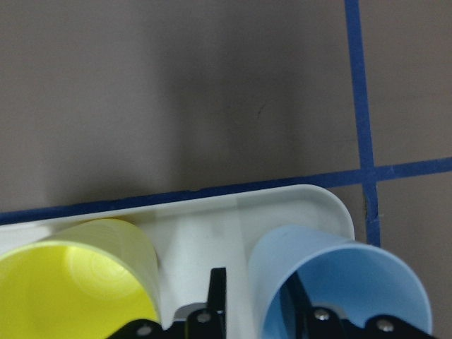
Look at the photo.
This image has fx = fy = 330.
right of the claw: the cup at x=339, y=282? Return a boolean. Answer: True
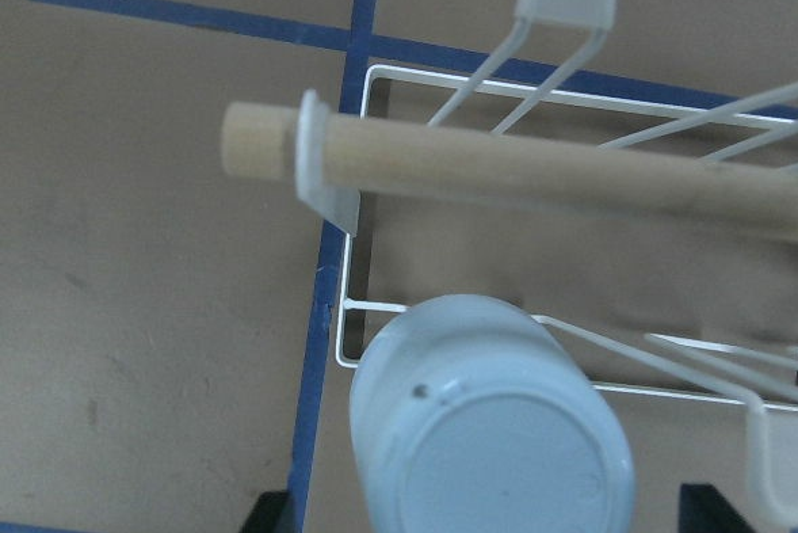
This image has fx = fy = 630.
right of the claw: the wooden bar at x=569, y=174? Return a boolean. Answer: True
